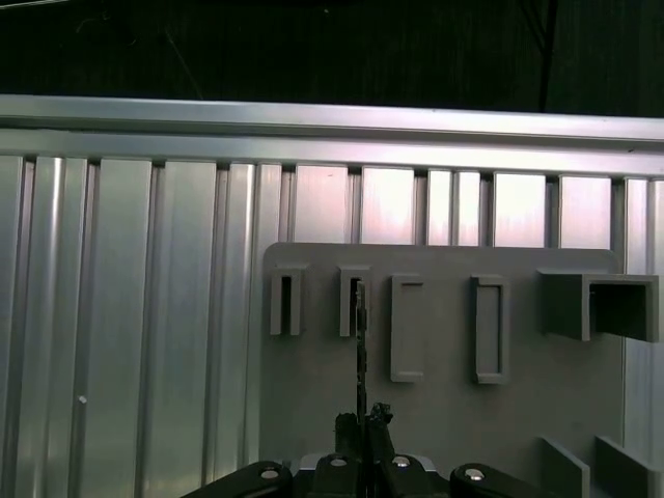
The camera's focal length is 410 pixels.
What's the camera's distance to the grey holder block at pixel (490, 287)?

Looks like 23 centimeters.

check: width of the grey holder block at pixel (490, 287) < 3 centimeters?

yes

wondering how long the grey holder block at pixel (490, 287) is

It comes to about 6 centimeters.

